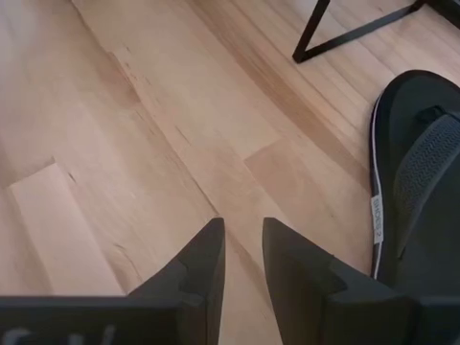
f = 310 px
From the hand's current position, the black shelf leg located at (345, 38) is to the right.
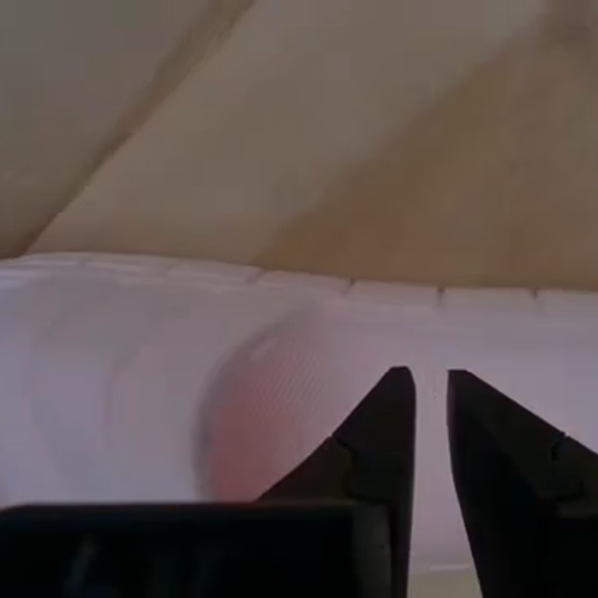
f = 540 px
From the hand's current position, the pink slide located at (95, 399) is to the left.
